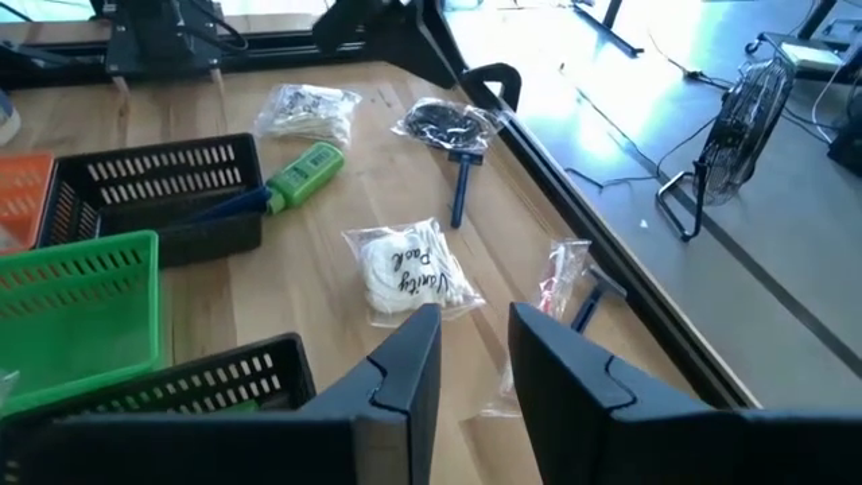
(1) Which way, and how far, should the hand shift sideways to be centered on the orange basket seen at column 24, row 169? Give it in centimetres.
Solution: left by 34.9 centimetres
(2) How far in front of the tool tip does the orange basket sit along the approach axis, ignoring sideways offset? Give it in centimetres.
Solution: 25.2 centimetres
